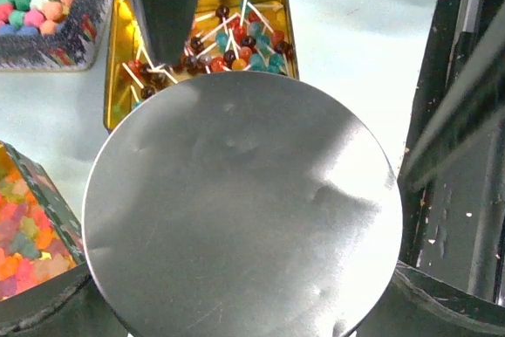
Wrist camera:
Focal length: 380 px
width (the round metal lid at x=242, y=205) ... 3.2 in
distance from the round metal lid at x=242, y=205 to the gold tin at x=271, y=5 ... 14.1 in
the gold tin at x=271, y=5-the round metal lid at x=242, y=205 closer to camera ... the round metal lid
